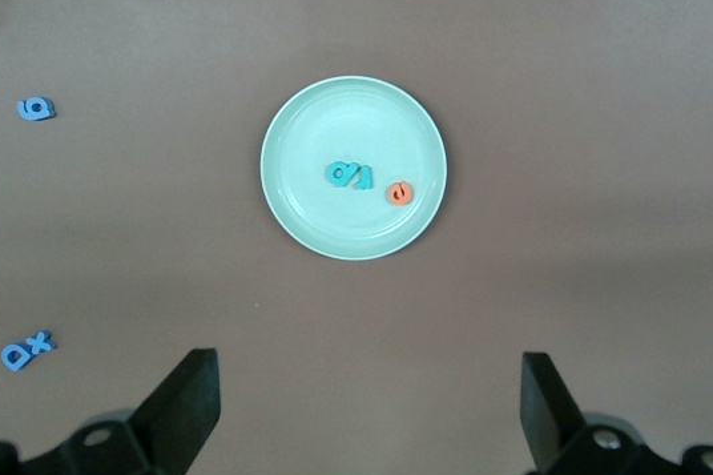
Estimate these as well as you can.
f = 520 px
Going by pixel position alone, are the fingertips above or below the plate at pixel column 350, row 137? below
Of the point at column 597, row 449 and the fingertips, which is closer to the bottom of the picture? the point at column 597, row 449
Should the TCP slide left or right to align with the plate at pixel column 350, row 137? left
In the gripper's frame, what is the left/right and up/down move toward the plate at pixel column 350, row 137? left: 49 mm / up: 55 mm
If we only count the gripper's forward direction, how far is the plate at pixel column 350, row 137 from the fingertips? 408 mm
